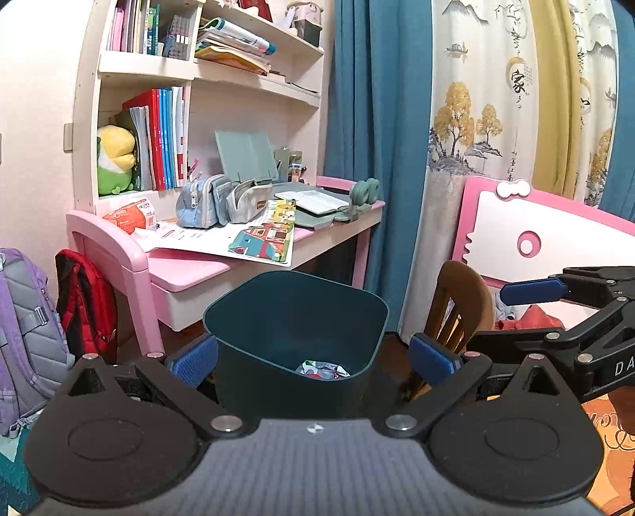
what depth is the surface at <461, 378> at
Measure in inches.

3.0 in

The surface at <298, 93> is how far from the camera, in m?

1.142 m

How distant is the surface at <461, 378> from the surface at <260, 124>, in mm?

1362 mm

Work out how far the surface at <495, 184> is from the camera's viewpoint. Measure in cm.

104.8 cm

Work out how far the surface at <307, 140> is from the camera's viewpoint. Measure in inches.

55.3 in

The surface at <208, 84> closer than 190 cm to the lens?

Yes

